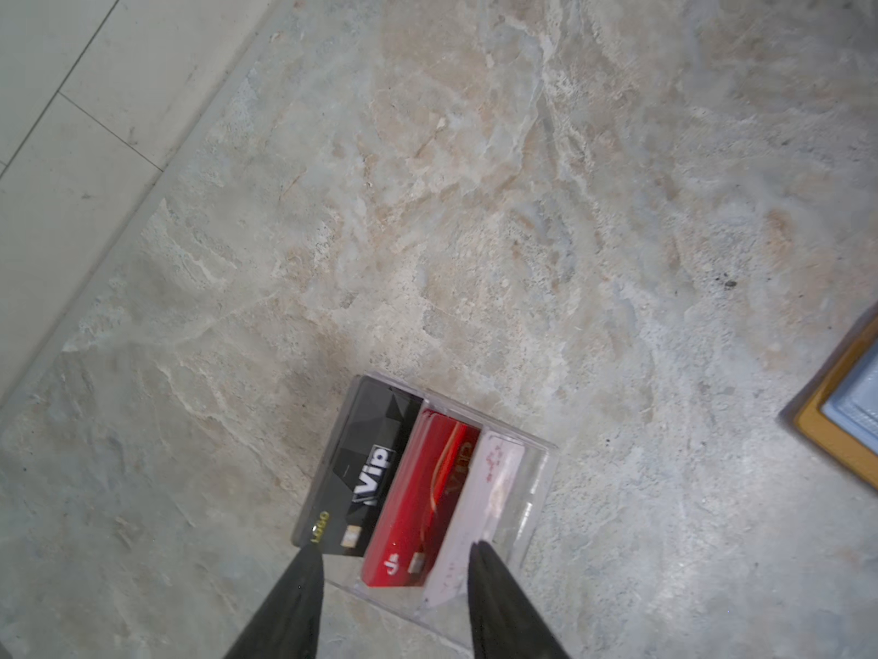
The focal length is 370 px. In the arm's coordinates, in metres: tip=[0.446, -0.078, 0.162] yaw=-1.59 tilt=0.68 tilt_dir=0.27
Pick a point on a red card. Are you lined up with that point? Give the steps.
Red card: at (432, 472)
Going straight down, the gripper lands at: (432, 491)
Error right in the image ≈ 0.001 m
Error up in the image ≈ 0.009 m
Image right, in the arm's axes = (cos(yaw), sin(yaw)) = (cos(-1.59), sin(-1.59)) = (-0.019, -1.000)
Image up, in the arm's axes = (-sin(yaw), cos(yaw)) = (1.000, -0.019)
Move = error right × image right + error up × image up = 0.001 × (-0.019, -1.000) + 0.009 × (1.000, -0.019) = (0.009, -0.001) m
Target = tip + move = (0.446, -0.078) + (0.009, -0.001) = (0.455, -0.079) m
Length of the move = √(0.009² + (-0.001)²) = 0.009 m
Lined up (within 0.02 m)? 0.009 < 0.02, so yes
